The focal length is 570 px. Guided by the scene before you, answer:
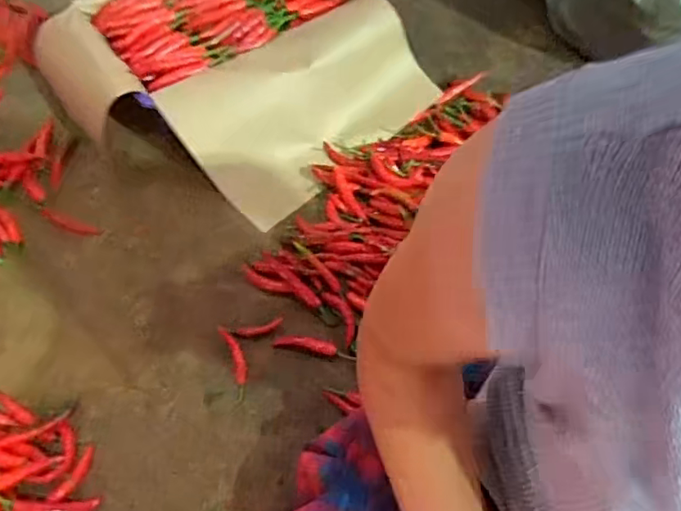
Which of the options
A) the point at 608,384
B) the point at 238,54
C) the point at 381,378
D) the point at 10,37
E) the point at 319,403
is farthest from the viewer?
the point at 10,37

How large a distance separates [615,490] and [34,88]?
1.286 m

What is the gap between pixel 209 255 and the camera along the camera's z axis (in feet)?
3.183

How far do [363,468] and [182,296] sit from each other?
1.618ft

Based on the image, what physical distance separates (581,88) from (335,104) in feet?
3.349

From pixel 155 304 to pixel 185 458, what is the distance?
0.241 metres

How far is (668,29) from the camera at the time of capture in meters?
1.020

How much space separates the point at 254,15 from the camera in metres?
1.078

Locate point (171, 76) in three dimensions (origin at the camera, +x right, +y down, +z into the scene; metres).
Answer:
(-0.302, -0.319, 1.013)

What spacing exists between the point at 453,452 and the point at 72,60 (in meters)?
0.929

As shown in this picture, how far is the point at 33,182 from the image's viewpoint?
1.015 meters

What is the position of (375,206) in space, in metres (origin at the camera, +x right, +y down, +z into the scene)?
(0.059, -0.082, 0.956)

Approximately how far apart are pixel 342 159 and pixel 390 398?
70.3cm

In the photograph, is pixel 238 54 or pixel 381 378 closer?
pixel 381 378

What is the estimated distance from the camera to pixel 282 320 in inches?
33.84

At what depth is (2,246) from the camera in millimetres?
944

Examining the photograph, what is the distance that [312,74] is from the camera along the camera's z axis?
3.530ft

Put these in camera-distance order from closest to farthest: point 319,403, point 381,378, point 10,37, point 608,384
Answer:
1. point 608,384
2. point 381,378
3. point 319,403
4. point 10,37

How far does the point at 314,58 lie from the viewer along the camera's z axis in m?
1.076

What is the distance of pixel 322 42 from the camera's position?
1.082 meters

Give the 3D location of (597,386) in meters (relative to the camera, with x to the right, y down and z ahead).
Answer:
(0.100, 0.051, 0.220)

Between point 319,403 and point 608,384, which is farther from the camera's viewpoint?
point 319,403
